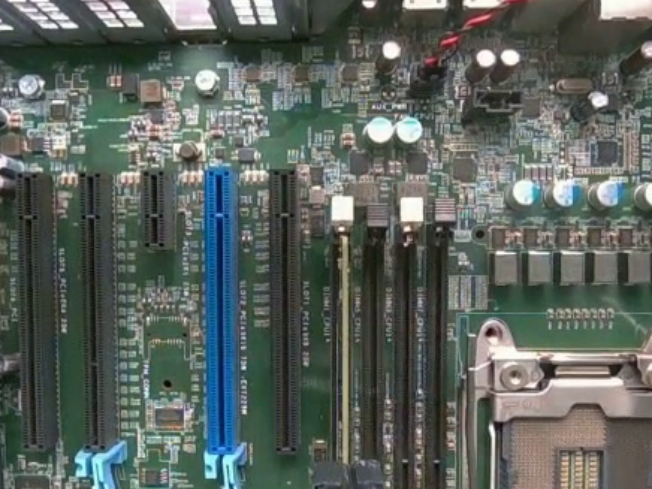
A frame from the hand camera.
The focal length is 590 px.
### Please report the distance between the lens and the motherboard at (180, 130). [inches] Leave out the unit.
8

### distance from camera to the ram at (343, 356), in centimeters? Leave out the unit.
19

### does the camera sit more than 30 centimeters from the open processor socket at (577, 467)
nope

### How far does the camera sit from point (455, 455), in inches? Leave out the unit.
7

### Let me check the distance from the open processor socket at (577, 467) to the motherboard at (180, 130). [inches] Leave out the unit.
7

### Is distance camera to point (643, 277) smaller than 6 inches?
nope

